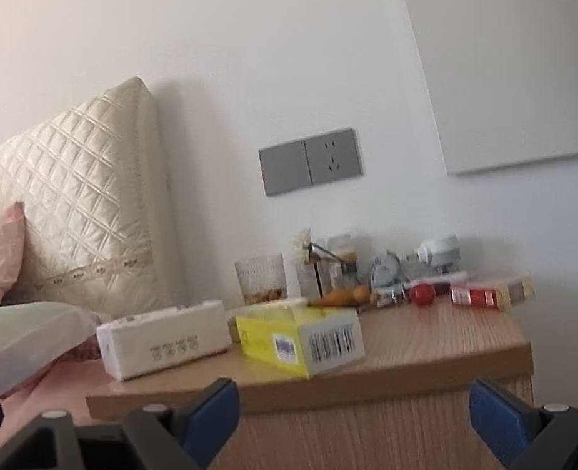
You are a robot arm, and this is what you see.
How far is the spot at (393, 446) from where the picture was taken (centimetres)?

32.2

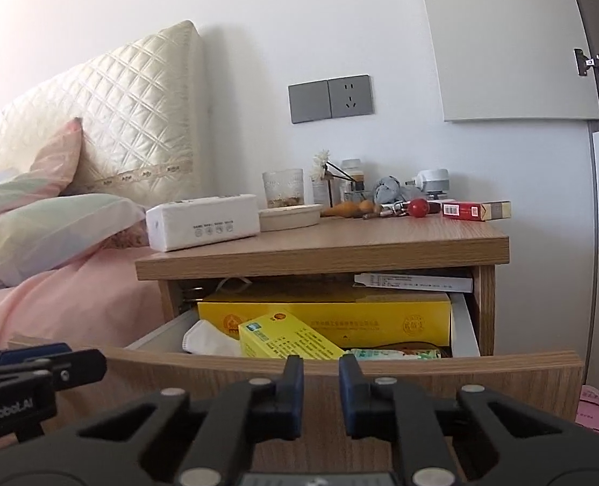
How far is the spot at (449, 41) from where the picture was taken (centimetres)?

69.3

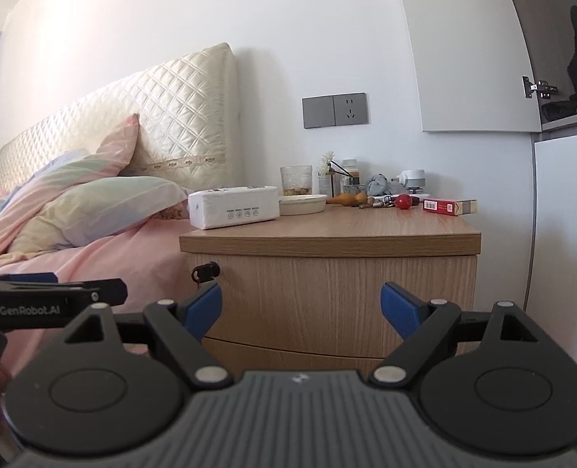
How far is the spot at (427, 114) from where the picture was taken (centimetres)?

66.6

